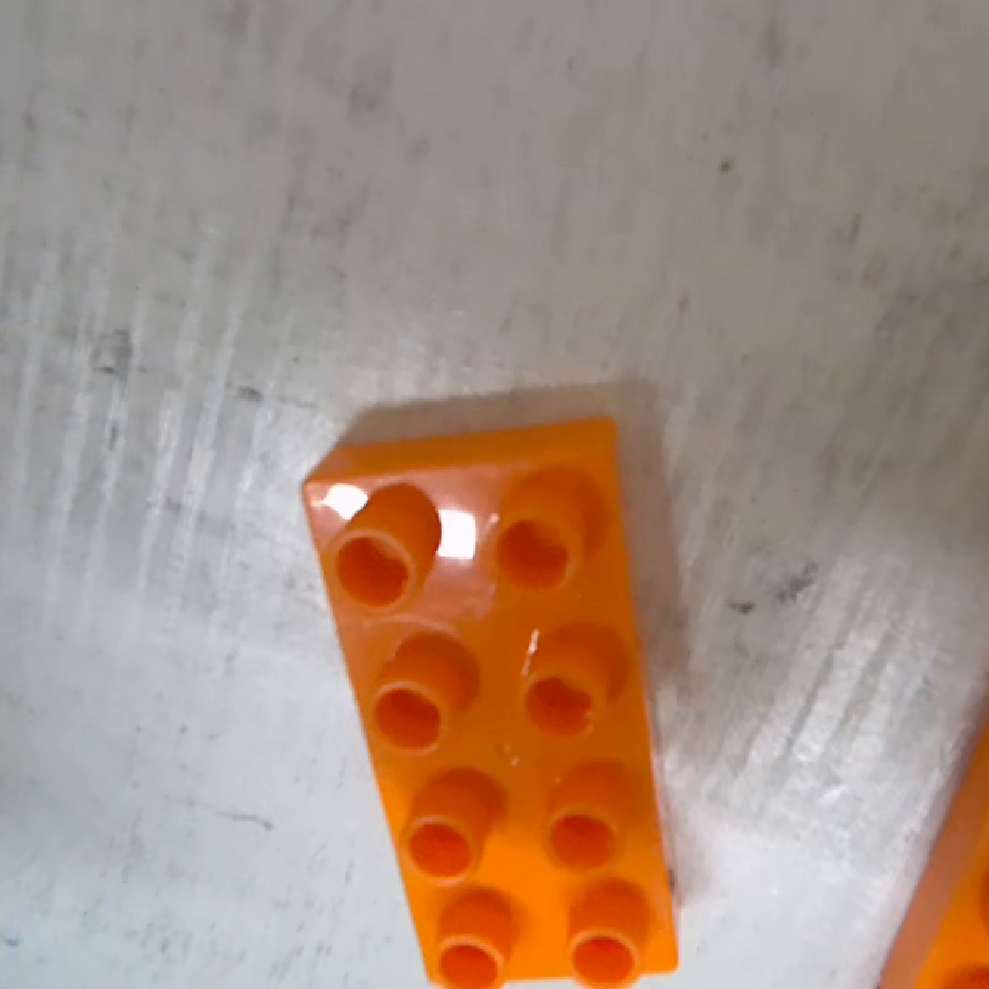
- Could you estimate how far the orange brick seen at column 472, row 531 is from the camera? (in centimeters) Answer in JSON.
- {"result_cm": 9.9}
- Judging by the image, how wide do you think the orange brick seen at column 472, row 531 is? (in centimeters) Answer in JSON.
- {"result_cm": 3.0}
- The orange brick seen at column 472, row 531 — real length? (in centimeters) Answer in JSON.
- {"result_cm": 6.1}
